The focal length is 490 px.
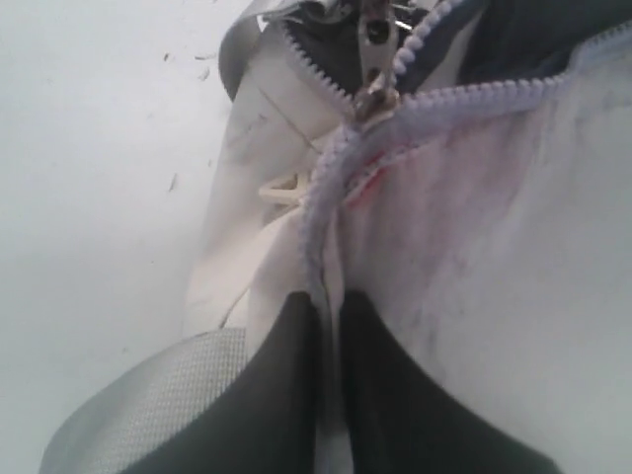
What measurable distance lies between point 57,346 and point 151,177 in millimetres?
77

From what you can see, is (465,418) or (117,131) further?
(117,131)

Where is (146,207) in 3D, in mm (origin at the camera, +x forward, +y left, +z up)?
(211, 73, 3)

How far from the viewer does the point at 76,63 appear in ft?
0.72

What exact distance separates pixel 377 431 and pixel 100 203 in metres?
0.18

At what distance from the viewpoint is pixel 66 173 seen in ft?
0.69

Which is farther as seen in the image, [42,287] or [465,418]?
[42,287]

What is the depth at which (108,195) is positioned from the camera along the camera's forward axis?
20.9 cm

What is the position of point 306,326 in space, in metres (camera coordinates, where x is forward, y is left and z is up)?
(0.099, 0.002, -0.023)

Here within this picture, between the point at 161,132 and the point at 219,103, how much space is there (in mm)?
30

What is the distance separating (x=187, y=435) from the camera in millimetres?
66

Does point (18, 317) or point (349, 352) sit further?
point (18, 317)

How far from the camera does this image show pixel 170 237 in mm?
210

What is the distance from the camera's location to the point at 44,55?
0.22 m

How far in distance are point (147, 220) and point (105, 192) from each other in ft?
0.07

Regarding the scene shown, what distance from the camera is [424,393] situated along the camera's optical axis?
2.96 inches

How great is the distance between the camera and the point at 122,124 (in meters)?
0.22
